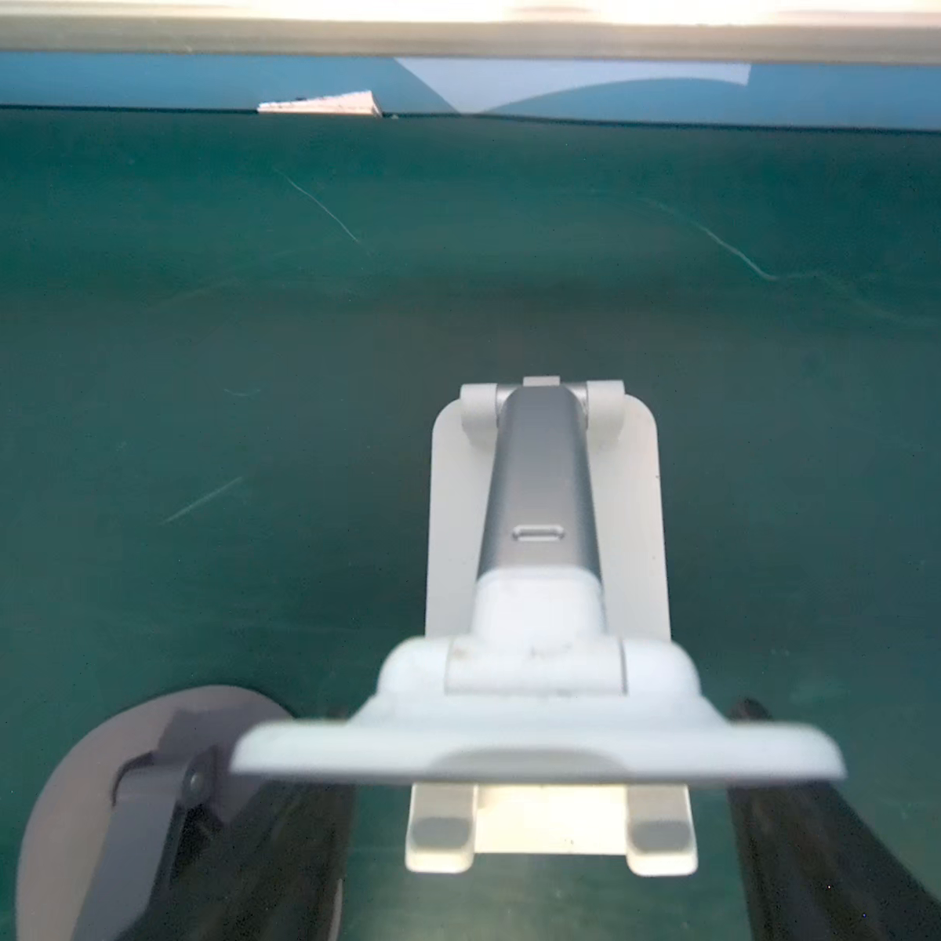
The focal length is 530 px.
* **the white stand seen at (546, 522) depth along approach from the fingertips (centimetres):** 1.6
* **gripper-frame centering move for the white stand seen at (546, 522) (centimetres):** right 0.4, up 3.2
